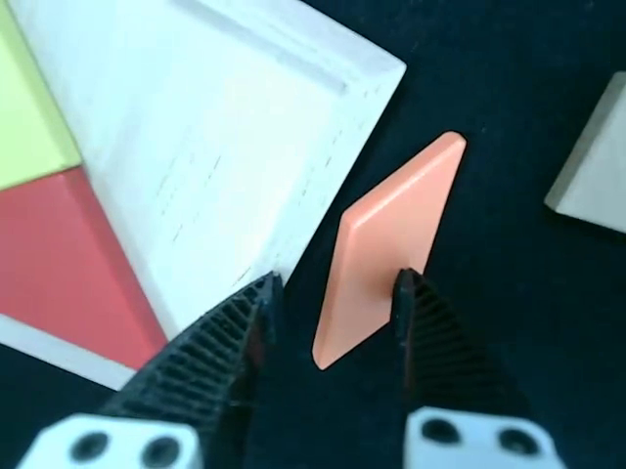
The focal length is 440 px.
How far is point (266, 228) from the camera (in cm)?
12.4
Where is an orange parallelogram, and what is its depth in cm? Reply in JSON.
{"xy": [385, 255], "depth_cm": 12.2}
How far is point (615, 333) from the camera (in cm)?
13.7
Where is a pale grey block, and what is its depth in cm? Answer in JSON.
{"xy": [597, 166], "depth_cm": 10.9}
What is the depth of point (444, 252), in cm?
12.7
